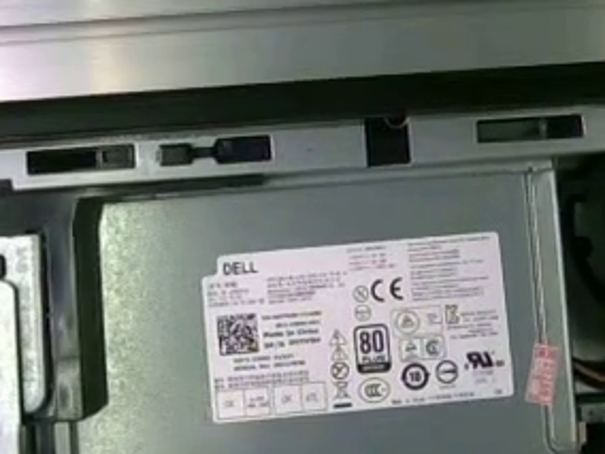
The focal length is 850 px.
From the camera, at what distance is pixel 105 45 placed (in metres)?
0.38

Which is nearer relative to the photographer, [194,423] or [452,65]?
[194,423]

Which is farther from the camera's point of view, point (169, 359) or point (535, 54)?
point (535, 54)

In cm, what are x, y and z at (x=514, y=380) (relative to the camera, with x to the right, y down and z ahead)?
(5.4, 3.9, 21.5)

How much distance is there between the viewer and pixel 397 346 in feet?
0.71

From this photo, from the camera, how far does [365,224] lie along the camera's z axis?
217 mm

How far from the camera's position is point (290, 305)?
0.710 feet

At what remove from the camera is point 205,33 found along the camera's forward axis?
37.9 centimetres

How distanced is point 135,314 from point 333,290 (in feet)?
0.17

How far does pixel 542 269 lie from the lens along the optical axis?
21.6 centimetres

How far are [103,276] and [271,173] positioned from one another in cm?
5.1

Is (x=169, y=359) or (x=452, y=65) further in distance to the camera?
(x=452, y=65)

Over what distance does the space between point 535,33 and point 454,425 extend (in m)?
0.22

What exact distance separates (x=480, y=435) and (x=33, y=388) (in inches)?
4.38

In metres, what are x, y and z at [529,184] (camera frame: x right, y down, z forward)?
(0.059, -0.011, 0.217)

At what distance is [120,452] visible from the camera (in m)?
0.21

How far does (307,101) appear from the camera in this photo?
0.21 meters

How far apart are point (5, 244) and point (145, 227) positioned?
3.4cm

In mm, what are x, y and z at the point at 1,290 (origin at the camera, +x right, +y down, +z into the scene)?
(-72, 15, 203)

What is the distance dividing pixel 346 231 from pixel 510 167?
45 millimetres

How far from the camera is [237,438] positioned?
0.21m
